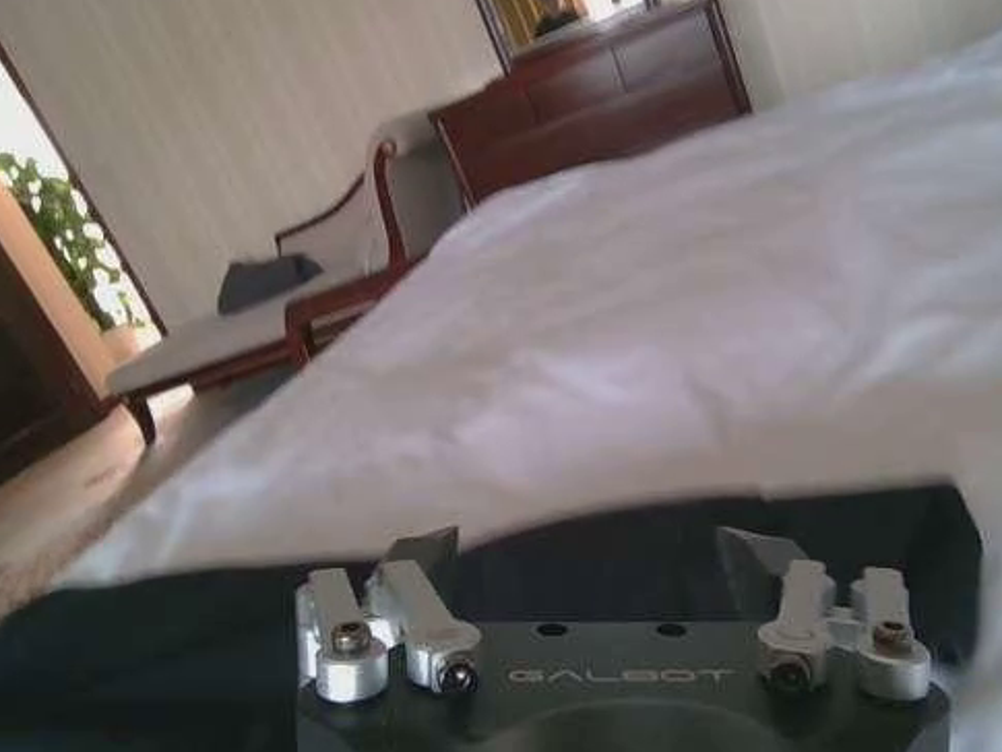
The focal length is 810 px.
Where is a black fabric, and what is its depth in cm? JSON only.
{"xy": [253, 284], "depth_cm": 373.5}
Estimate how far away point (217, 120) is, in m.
3.830
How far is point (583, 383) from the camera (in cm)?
59.6
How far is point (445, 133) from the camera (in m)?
3.162
